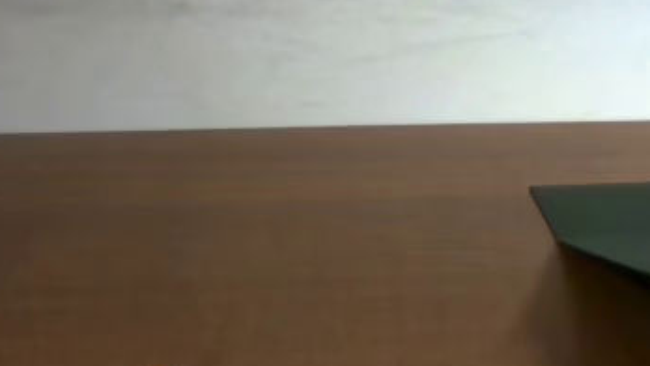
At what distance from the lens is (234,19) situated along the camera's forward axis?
22.68 inches

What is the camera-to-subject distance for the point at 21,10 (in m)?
0.581

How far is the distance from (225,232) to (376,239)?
0.113 m

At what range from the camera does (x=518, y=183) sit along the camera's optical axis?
19.70 inches

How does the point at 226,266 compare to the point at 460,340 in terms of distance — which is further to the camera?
the point at 226,266

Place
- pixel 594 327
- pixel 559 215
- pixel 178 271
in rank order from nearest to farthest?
1. pixel 594 327
2. pixel 178 271
3. pixel 559 215

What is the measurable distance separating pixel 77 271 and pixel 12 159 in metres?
0.215

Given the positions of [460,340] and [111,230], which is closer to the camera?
[460,340]

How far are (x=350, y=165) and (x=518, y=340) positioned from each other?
254 millimetres

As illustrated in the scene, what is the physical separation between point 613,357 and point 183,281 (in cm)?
27.1

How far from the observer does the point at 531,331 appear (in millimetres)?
342

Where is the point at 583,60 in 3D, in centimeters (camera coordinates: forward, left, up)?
(57.7, -25.6, 12.2)

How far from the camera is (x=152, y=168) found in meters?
0.561

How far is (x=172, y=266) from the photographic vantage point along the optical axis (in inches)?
16.82

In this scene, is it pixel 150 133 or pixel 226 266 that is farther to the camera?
pixel 150 133

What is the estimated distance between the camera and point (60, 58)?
1.973 feet

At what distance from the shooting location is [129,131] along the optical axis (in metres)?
0.637

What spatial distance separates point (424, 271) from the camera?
0.400m

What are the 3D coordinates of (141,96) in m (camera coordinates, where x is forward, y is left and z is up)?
(0.616, 0.174, 0.083)

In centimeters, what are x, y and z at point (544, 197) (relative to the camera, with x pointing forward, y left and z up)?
(47.7, -17.9, -1.1)

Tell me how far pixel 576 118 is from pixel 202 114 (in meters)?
0.380

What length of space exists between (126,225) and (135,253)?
42mm

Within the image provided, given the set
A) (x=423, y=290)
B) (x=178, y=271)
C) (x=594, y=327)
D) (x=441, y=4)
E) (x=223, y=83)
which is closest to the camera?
(x=594, y=327)
